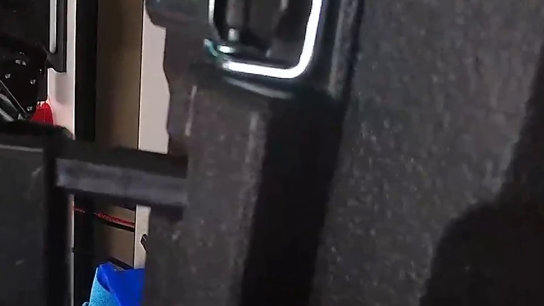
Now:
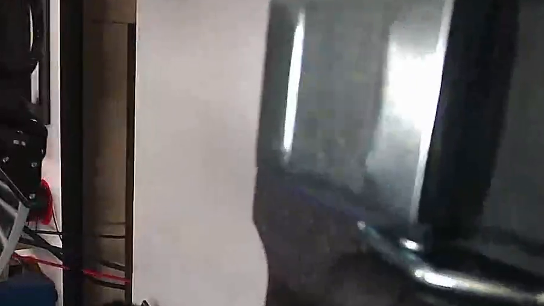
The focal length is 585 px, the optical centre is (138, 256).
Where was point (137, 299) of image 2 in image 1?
[139, 234]
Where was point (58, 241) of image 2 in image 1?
hidden
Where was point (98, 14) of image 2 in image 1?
out of view
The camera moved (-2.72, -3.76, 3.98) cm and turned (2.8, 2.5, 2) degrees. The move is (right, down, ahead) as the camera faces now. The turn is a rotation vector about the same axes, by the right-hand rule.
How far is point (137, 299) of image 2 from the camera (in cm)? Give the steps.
Match in image 1: (139, 234)
Lens distortion: small
With the camera's turn undone = (139, 234) rotated by (-2.8, -2.5, -2) degrees = (113, 263)
Parallax in y = 263 - 299 = -36 px
Pixels from centre = 263 - 256 = 7 px
Depth = (focal length * move down - pixels from centre * move ahead) / parallax = (585 * (-3.76) - 7 * 3.98) / (-36) = (-2199.6 - 27.86) / (-36) = -2227.46 / (-36) = 61.9 cm
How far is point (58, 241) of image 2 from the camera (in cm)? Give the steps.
Match in image 1: hidden, so can't triangulate
Estimated depth ~ 79.9 cm
